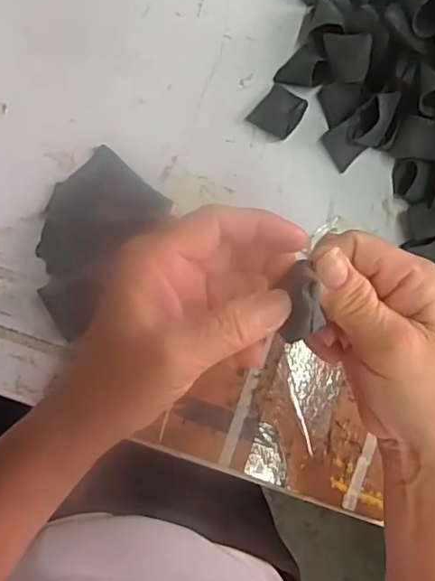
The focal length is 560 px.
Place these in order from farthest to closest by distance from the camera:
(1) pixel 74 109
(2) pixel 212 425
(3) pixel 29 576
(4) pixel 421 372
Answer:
1. (1) pixel 74 109
2. (2) pixel 212 425
3. (3) pixel 29 576
4. (4) pixel 421 372

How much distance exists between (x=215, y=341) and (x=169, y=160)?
0.307 m

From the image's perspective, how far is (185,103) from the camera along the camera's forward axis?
1.639ft

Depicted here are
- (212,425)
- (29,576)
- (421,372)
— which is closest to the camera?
(421,372)

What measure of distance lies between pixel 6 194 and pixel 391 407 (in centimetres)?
36.3

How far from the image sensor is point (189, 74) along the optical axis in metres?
0.504

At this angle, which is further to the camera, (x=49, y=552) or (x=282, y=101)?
(x=282, y=101)

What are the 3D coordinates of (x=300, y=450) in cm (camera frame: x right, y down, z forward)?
(6.7, 12.8, 44.2)

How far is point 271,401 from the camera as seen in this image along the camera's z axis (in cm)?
44.6

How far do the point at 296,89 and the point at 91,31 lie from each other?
0.189 m

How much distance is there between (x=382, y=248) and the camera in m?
0.253

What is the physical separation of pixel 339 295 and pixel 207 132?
298 millimetres

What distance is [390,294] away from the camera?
25.2 centimetres

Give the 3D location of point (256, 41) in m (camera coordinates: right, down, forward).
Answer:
(0.035, -0.224, 0.519)

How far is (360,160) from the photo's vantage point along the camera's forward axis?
1.657ft

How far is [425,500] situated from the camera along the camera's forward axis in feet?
0.888

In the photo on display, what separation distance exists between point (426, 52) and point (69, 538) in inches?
18.58

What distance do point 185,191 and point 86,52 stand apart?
5.96 inches

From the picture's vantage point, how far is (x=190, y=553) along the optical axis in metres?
0.414

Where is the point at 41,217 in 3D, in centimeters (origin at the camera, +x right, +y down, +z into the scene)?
(-14.9, -6.2, 46.9)

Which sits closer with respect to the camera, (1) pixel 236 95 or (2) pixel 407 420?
(2) pixel 407 420

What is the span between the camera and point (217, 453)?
0.436 m

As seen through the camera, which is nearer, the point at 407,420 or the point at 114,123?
the point at 407,420
